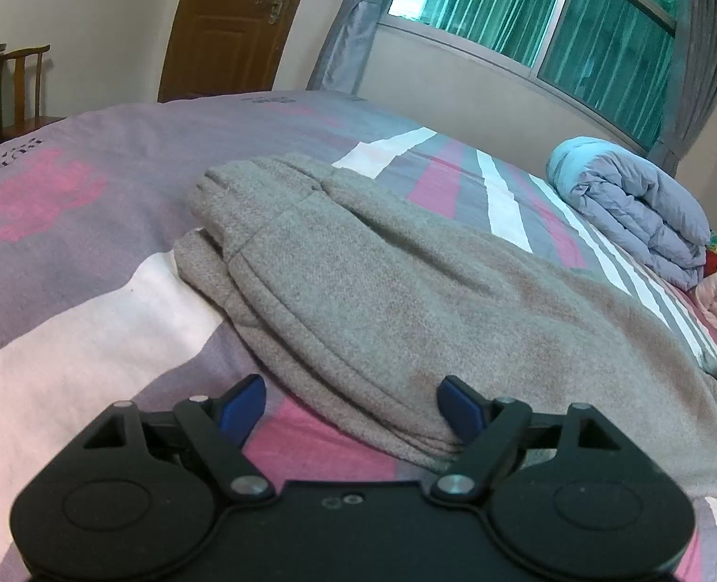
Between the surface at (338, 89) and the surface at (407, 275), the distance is 158 cm.
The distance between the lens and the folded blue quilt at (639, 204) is 71 cm.
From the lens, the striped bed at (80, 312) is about 12 cm away.
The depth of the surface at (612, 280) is 42 cm.
